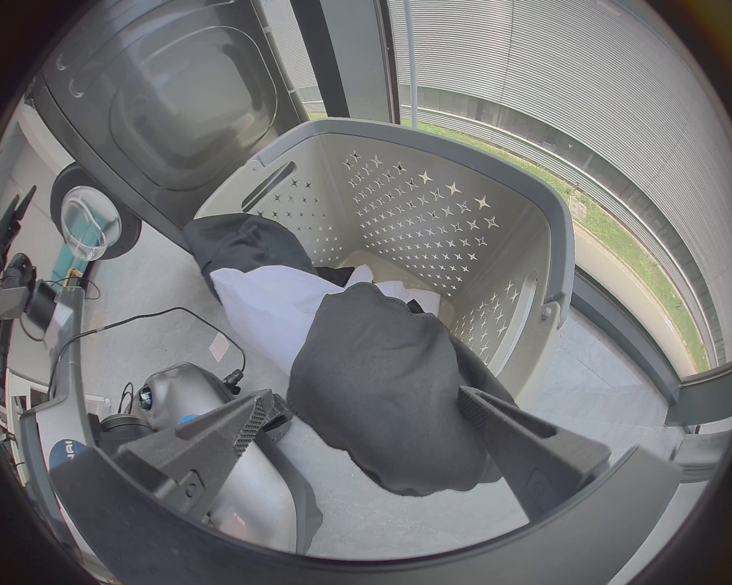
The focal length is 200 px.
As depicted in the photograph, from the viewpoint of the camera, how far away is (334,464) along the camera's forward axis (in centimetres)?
36.0

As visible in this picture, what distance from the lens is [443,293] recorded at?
1.415 ft

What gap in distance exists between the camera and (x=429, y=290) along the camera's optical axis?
45.5 cm

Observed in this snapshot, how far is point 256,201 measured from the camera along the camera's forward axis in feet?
0.887

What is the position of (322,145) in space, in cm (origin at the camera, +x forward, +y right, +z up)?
(27.2, -7.1, 23.8)

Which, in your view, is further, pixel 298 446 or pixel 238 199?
pixel 298 446

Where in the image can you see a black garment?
(373, 358)

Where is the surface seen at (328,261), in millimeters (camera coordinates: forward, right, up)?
(476, -92, 77)

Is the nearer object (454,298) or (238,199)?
(238,199)

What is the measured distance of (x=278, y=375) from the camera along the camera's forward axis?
453 mm

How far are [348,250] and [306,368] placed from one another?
41.9cm

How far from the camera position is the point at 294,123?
13.88 inches

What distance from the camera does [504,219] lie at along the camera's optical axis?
18.8 centimetres

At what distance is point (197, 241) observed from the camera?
0.588 feet

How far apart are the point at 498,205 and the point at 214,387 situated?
0.498 meters

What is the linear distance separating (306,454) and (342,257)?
19.50 inches

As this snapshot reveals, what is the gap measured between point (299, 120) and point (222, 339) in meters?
0.635
